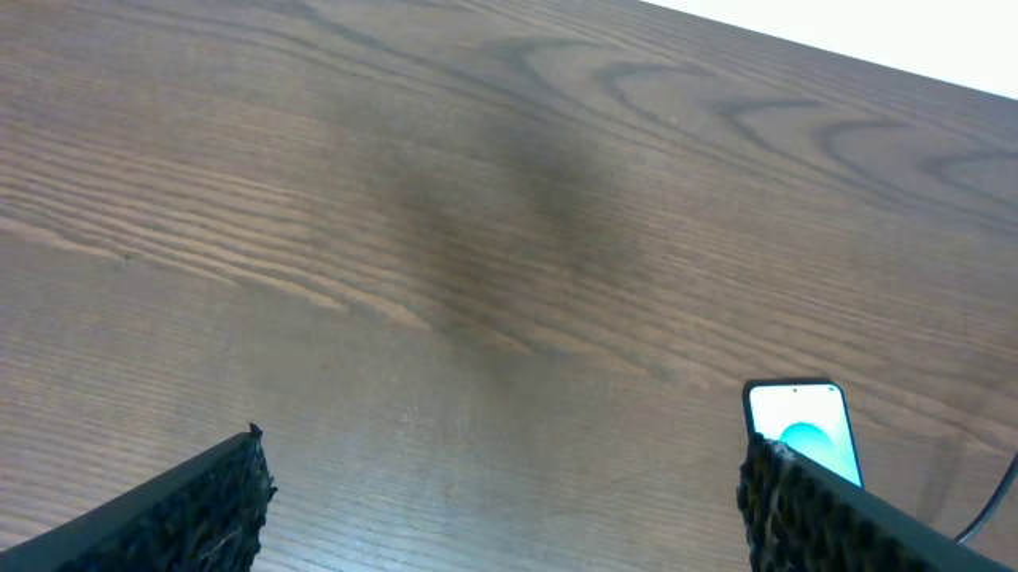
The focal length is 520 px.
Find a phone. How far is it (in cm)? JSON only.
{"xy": [797, 407], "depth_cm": 37.0}
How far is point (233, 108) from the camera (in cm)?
40.0
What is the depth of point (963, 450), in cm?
38.5
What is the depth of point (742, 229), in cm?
42.1
